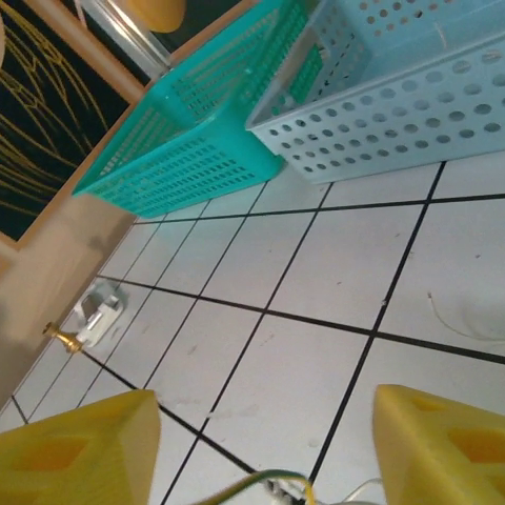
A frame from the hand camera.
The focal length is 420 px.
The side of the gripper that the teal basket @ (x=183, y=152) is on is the left.
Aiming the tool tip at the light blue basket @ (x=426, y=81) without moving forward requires 0.096 m right and 0.057 m up.
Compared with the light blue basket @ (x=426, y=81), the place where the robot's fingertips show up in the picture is lower.
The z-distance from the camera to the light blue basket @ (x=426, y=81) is 0.236 m.
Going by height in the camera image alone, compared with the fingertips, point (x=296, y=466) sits lower.
